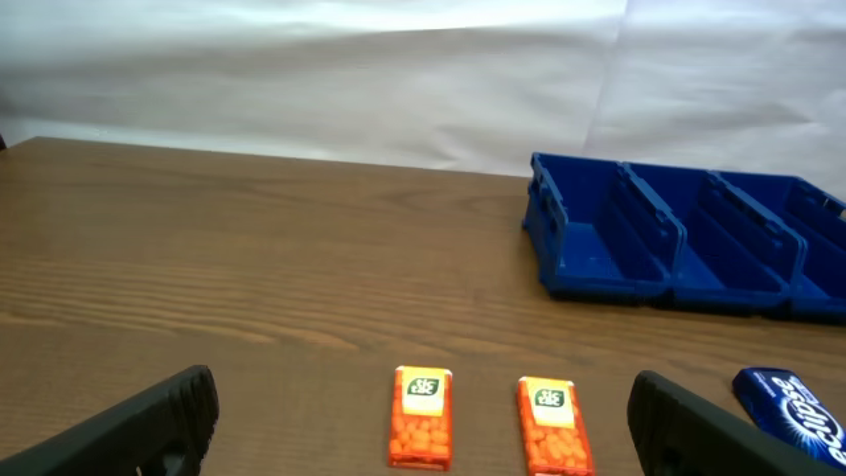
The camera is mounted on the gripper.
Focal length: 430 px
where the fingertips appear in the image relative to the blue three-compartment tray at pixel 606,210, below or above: below
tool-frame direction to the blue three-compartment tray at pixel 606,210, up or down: down
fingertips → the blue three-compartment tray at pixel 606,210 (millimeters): 430
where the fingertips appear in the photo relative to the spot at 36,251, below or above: below
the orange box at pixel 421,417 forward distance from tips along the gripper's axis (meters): 0.113
